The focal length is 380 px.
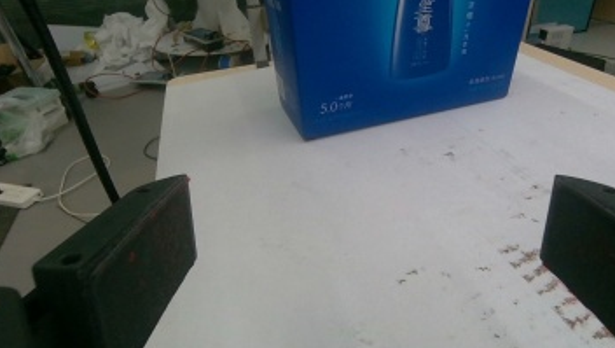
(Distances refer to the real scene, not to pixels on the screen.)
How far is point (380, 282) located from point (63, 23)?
429.2cm

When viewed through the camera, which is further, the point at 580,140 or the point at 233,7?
the point at 233,7

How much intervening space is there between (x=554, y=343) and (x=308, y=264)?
0.342 feet

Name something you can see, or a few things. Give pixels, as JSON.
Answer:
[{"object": "box", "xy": [399, 37]}]

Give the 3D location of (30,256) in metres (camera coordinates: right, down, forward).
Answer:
(-1.066, 0.316, 1.535)

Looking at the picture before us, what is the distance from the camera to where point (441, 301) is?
0.155 m

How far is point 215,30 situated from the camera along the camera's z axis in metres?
3.544

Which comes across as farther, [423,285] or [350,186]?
[350,186]

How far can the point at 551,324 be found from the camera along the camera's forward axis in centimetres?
13.8

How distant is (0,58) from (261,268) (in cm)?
377.2

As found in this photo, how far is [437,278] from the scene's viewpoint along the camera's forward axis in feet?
0.539

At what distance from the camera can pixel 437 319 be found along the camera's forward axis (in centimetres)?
15.0

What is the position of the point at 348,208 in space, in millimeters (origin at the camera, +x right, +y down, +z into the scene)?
(23, 19, 209)

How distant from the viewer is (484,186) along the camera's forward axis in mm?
203

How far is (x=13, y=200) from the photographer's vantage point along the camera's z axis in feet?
6.156

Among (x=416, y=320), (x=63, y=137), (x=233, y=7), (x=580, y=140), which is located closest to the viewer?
(x=416, y=320)

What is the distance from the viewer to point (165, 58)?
11.129 feet

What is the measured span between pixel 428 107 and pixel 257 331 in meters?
0.200
